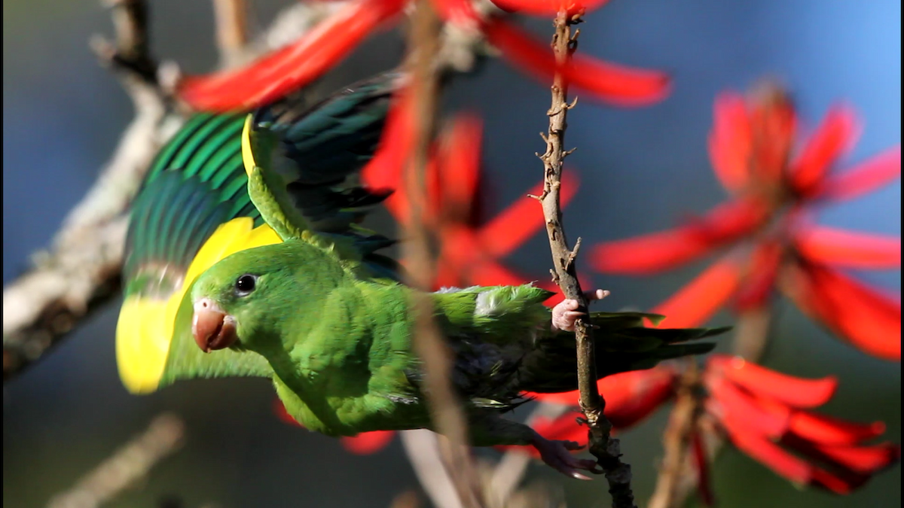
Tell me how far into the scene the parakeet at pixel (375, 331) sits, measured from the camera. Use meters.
approximately 0.509 m

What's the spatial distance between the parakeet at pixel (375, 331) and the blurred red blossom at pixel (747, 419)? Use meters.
approximately 0.160 m

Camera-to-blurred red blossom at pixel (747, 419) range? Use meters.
approximately 0.561 m

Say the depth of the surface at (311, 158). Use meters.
approximately 0.577 m

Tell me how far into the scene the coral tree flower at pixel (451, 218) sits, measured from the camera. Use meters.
approximately 0.688 m

